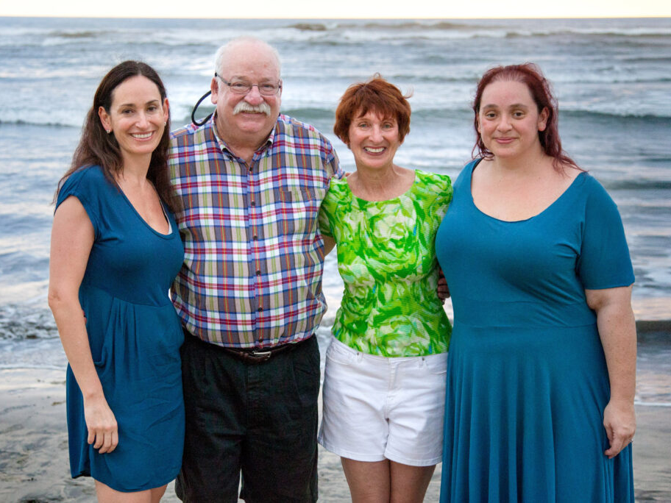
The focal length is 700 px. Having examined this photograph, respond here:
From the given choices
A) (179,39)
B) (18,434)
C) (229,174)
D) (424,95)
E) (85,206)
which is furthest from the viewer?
(179,39)

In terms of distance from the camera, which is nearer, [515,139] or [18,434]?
[515,139]

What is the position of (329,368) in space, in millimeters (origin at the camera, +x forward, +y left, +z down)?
(2807, 22, 471)

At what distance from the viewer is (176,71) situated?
19636mm

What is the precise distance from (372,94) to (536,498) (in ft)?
5.22

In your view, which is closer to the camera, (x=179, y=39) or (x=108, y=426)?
(x=108, y=426)

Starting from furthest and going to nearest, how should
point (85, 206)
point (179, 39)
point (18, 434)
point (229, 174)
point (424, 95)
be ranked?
point (179, 39), point (424, 95), point (18, 434), point (229, 174), point (85, 206)

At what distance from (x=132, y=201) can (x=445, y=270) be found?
1.15 m

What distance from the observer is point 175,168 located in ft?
9.03

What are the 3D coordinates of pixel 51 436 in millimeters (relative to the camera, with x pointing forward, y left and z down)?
(4244, 1733, 1130)

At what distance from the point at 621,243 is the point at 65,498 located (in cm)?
294

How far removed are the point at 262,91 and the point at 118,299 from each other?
1.00 metres

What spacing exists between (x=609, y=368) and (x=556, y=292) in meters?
0.34

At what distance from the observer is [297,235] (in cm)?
278

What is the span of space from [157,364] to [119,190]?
0.63m

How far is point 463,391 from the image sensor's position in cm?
253

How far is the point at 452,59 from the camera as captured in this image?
2050cm

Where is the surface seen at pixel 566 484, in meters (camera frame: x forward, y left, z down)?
(2.40, -0.80, 0.80)

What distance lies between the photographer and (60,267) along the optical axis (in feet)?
7.28

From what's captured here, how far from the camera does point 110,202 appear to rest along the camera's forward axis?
231cm

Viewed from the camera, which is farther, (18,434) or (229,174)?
(18,434)

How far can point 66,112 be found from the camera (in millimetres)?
17149

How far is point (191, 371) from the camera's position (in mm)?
2732
